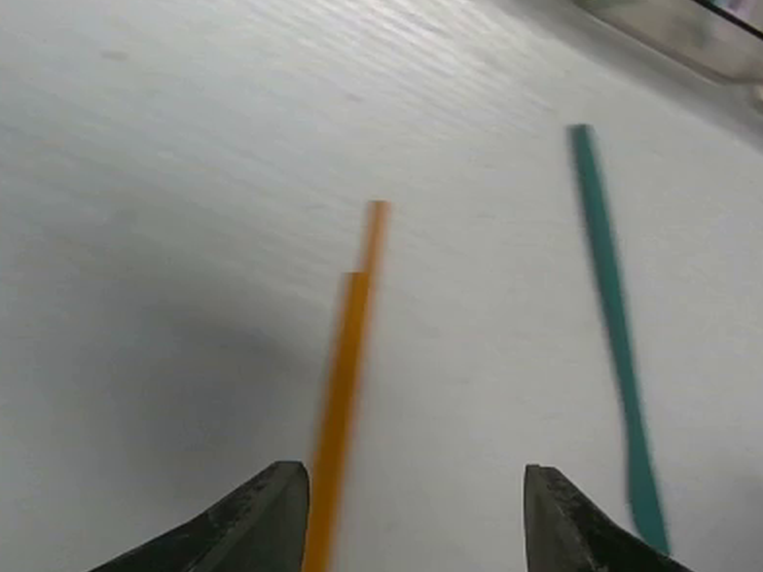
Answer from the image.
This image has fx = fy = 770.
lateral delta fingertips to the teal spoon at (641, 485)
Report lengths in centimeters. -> Right 8.7 cm.
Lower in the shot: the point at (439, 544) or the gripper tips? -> The point at (439, 544).
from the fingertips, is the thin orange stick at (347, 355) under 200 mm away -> Yes.
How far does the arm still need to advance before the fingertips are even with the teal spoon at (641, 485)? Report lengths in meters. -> ~0.088 m.
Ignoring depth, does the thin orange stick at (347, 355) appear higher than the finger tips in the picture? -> Yes.
